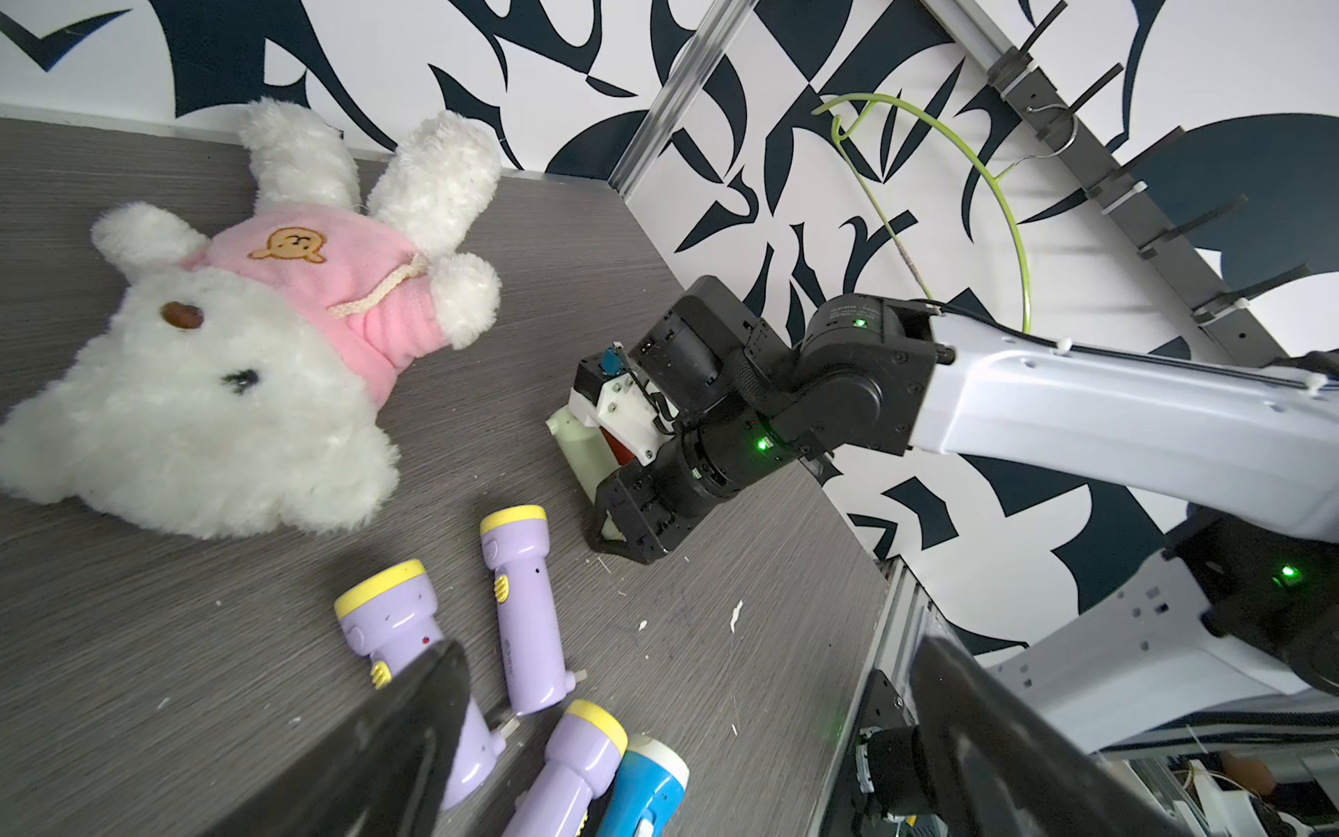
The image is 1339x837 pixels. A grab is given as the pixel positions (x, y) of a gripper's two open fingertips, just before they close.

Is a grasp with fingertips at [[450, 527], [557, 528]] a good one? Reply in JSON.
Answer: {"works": false, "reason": "off_balance"}

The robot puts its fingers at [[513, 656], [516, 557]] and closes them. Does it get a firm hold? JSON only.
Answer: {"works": false, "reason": "too_narrow"}

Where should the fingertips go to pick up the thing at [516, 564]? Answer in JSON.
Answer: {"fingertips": [[469, 613], [555, 596]]}

